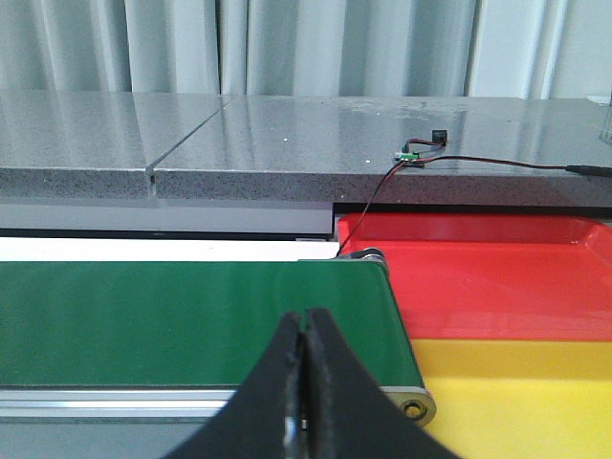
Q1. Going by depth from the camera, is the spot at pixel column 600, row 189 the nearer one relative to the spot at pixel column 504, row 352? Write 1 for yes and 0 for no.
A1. 0

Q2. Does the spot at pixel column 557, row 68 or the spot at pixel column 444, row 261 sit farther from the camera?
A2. spot at pixel column 557, row 68

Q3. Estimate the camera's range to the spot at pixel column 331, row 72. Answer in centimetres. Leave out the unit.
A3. 121.3

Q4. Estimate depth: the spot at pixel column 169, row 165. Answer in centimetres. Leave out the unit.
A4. 57.8

